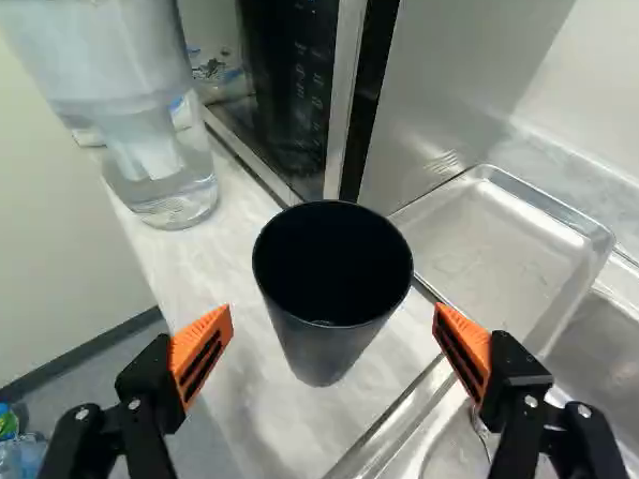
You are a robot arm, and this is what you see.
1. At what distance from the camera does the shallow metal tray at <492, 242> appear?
about 0.380 m
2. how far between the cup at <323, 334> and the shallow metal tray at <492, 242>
about 0.373 m
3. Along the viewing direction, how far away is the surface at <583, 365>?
about 0.367 m
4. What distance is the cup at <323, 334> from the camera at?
about 0.118 m
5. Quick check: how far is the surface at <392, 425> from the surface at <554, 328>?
about 0.210 m
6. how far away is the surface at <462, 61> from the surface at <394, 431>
about 0.348 m
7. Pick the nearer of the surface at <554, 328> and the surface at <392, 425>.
the surface at <392, 425>
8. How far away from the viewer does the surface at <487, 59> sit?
about 0.265 m
